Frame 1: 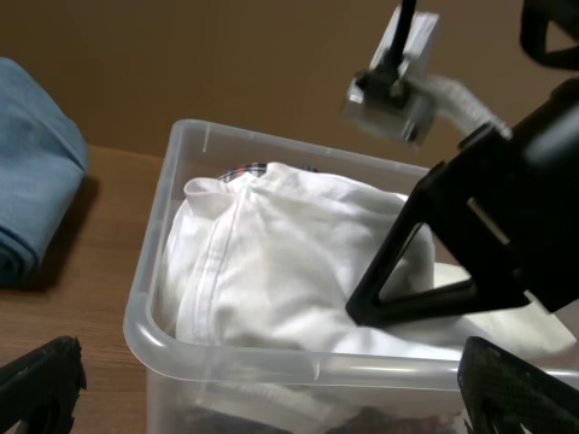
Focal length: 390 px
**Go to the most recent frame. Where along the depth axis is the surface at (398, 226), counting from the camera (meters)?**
Around 0.181 metres.

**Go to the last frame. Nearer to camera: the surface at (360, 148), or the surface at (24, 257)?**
The surface at (24, 257) is nearer the lens.

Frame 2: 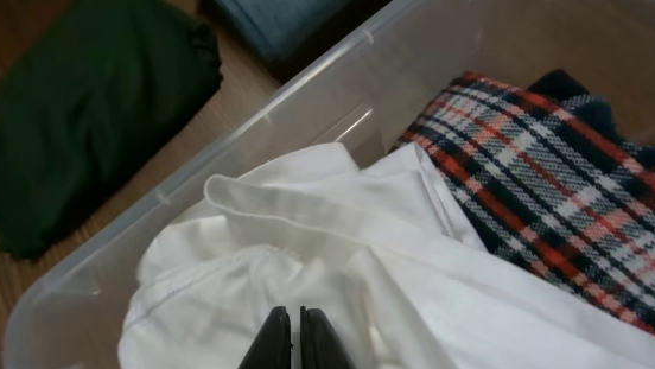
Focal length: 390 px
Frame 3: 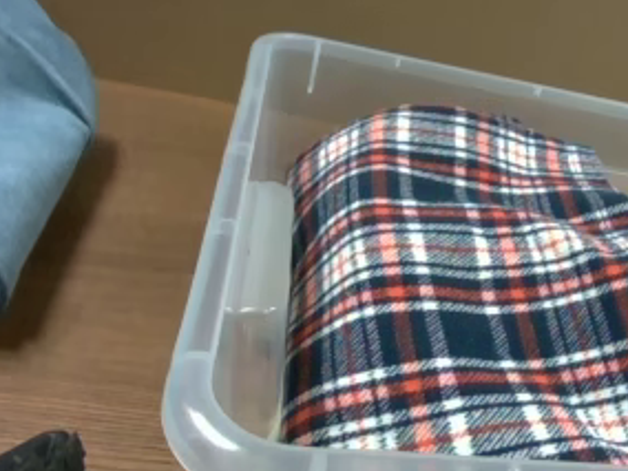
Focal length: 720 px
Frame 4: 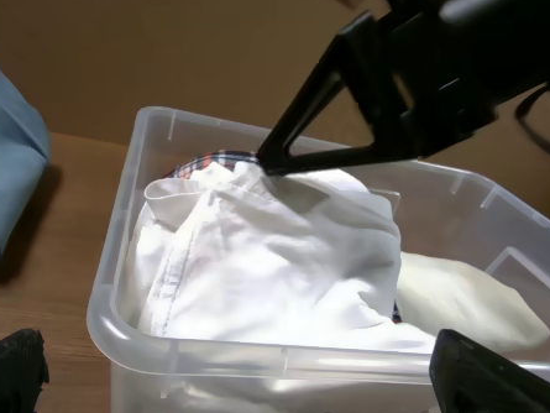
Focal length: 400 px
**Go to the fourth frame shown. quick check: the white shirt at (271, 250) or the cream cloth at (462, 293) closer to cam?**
That's the white shirt.

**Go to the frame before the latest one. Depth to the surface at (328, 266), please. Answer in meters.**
The depth is 0.279 metres.

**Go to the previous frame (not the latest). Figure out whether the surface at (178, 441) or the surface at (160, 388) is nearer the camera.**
The closer one is the surface at (178, 441).

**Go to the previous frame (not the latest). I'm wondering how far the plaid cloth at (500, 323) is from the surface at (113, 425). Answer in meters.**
0.166 metres or so.

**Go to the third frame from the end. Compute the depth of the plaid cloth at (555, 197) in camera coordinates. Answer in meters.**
0.146 metres or so.

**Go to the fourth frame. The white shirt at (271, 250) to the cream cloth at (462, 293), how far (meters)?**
Straight line: 0.240 metres.

